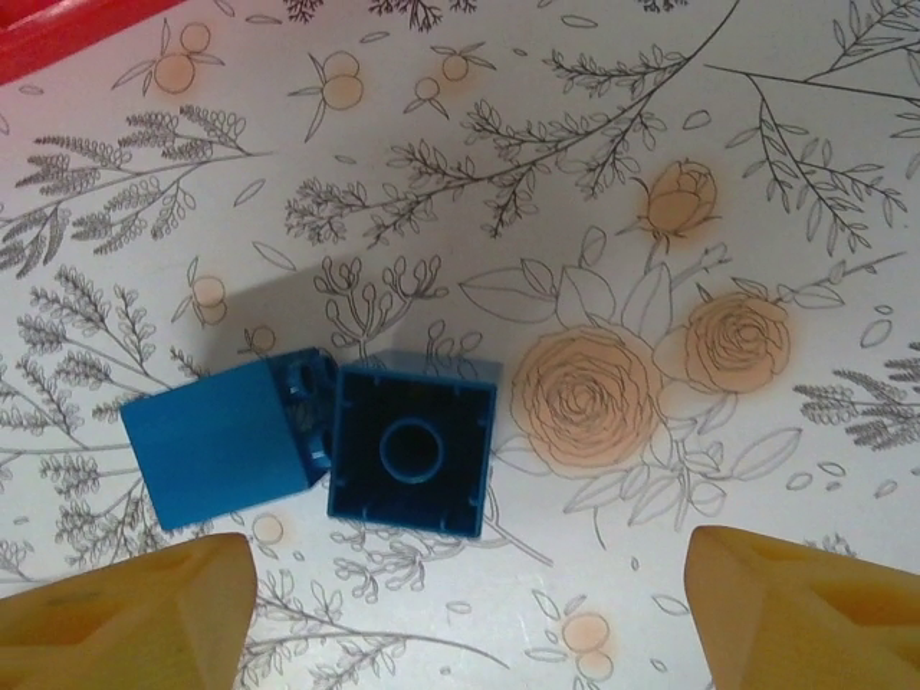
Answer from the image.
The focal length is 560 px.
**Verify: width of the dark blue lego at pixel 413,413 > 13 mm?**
Yes.

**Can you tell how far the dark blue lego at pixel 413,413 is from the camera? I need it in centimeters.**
11.6 cm.

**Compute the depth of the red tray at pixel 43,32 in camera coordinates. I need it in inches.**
4.8 in.

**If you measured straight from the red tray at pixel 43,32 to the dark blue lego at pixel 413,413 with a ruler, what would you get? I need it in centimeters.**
11.6 cm.

